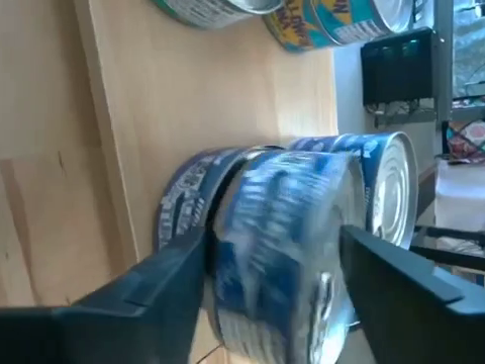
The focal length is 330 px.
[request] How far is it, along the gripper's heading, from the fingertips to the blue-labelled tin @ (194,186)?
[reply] Roughly 3.0 centimeters ahead of the tips.
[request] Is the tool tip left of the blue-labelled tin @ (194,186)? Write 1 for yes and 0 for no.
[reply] 0
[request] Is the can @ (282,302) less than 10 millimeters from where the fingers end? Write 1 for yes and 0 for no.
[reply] 0
